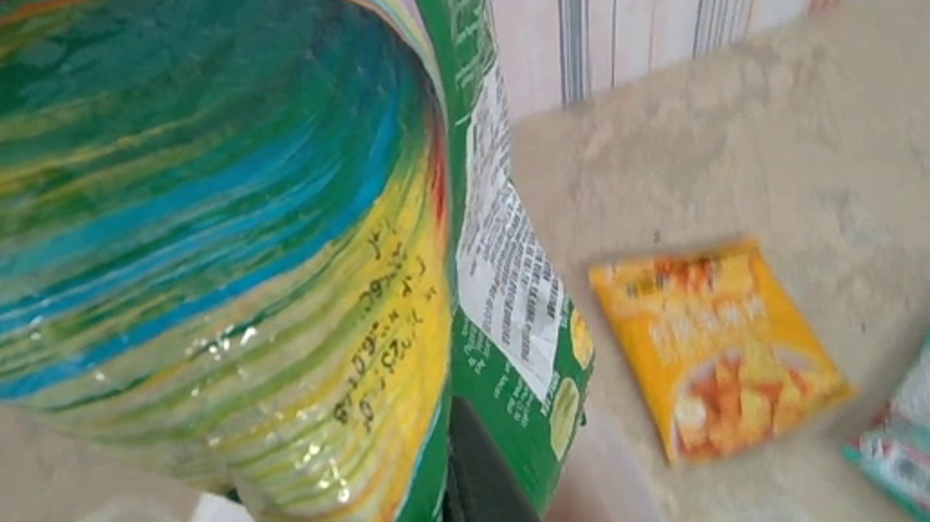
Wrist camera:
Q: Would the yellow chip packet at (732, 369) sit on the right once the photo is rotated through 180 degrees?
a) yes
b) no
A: b
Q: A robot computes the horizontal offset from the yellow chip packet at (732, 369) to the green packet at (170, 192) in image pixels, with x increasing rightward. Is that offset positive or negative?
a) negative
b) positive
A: a
